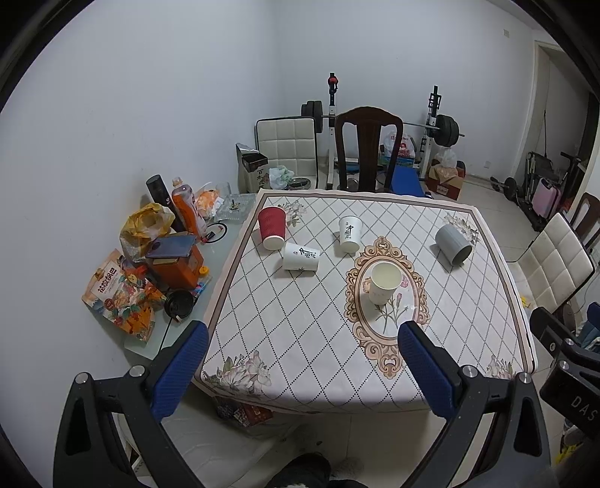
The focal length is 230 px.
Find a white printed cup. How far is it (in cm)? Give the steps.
Pixel: (303, 258)
Edges: (283, 255), (318, 261)
Size in pixels = √((318 − 283)² + (261 − 255)²) = 36 px
Real size ≈ 8.5 cm
Distance from the camera = focal length × real size / size in pixels = 230 × 8.5 / 36 = 54.3 cm
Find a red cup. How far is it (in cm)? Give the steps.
Pixel: (272, 217)
Edges: (260, 228), (285, 228)
Size in pixels = 285 − 260 = 25 px
Real size ≈ 7.1 cm
Distance from the camera = focal length × real size / size in pixels = 230 × 7.1 / 25 = 65.3 cm
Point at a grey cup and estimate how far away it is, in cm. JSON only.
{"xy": [450, 241], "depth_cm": 53.9}
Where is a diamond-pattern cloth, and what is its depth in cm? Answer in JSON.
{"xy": [280, 314], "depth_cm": 51.4}
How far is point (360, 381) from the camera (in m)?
0.394
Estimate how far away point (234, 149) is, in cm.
111.1
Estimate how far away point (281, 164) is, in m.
1.463
